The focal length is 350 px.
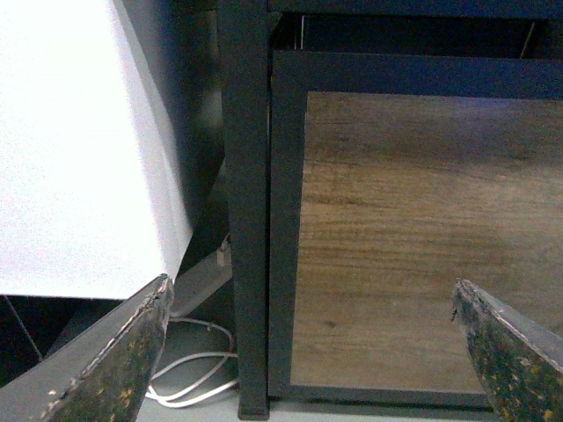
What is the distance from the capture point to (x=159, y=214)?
31.4 centimetres

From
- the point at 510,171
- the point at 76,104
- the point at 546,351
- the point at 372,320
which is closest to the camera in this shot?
the point at 546,351

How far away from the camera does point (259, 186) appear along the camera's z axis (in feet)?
1.08

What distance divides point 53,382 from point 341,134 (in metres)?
0.28

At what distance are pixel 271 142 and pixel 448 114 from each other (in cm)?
15.3

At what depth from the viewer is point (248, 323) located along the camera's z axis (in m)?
0.45

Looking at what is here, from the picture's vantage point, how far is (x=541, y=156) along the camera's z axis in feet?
1.04

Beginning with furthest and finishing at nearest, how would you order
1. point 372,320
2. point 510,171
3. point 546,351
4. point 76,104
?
point 372,320, point 510,171, point 76,104, point 546,351

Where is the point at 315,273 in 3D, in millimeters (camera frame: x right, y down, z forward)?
(39, 67, 397)

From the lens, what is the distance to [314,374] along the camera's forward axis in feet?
1.66

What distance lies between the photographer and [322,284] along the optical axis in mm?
406

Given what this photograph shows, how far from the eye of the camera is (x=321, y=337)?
0.47m

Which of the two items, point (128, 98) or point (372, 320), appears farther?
point (372, 320)

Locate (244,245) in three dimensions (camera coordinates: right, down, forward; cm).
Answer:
(-3.8, 3.3, 37.1)

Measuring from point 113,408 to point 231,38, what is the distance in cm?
25.9

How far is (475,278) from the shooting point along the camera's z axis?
1.285ft

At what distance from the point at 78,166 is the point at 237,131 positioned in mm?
128

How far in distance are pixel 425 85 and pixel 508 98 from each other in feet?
0.23

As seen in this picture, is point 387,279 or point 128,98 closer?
point 128,98

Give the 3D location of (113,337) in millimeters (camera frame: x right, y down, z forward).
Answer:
(-35, 26, 73)

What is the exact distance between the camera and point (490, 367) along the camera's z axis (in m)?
0.09

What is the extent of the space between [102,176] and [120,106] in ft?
0.19

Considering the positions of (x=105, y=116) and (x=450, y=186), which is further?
(x=450, y=186)
